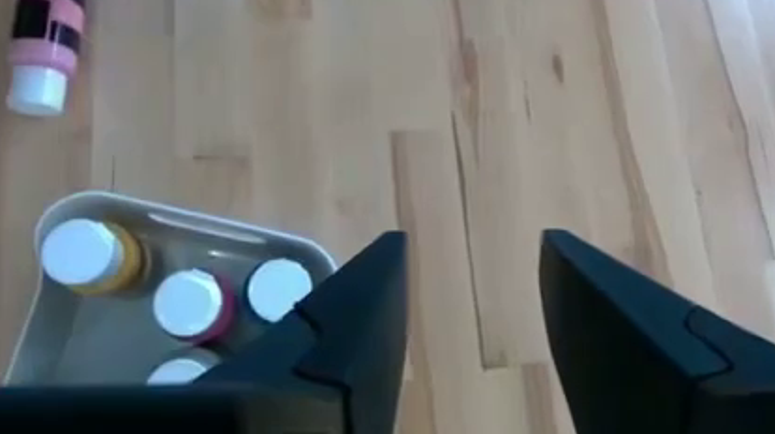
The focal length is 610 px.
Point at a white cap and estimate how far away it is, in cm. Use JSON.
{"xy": [279, 281], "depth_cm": 26.3}
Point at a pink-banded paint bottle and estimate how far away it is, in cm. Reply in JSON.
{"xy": [51, 0], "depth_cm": 33.9}
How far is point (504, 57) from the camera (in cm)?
43.4
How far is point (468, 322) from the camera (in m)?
0.380
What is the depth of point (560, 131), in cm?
42.9
